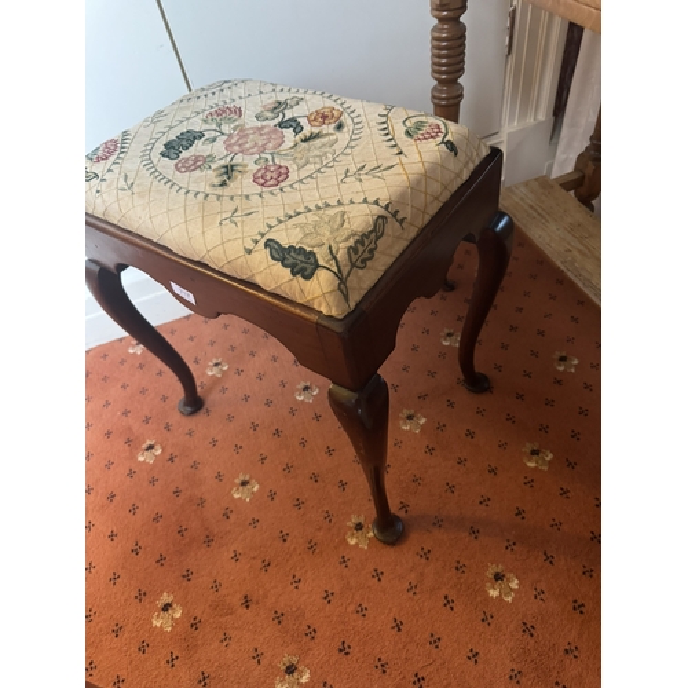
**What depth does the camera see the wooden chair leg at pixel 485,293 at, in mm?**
Around 1183mm.

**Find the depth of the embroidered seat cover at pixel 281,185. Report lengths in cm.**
It's roughly 95.6cm from the lens.

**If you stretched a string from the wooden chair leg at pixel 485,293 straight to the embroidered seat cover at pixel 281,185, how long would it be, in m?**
I'd say 0.397m.

